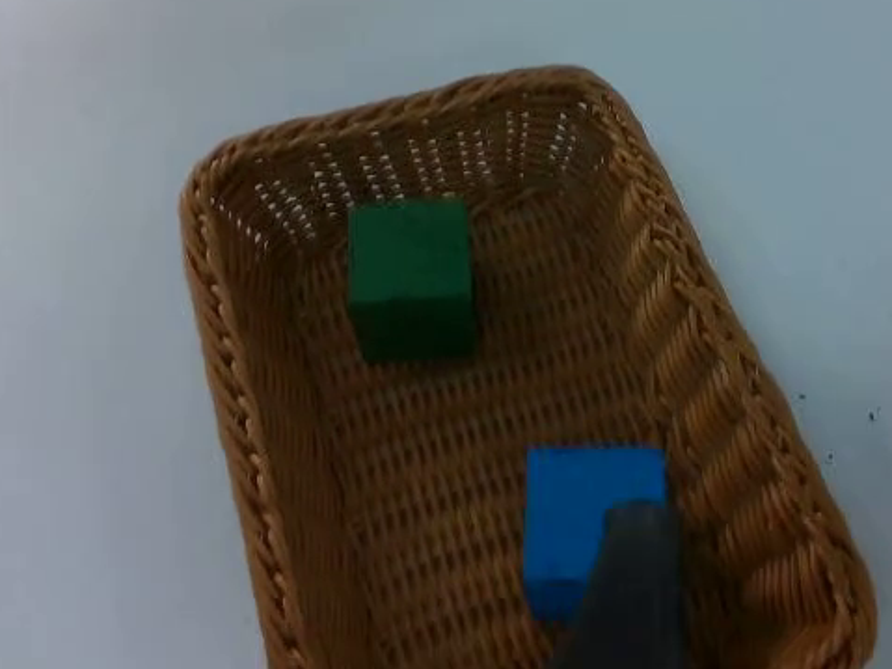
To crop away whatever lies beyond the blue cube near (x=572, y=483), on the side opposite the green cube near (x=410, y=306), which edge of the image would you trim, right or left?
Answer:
Right.
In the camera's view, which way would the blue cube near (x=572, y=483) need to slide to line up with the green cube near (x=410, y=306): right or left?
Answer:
Left.
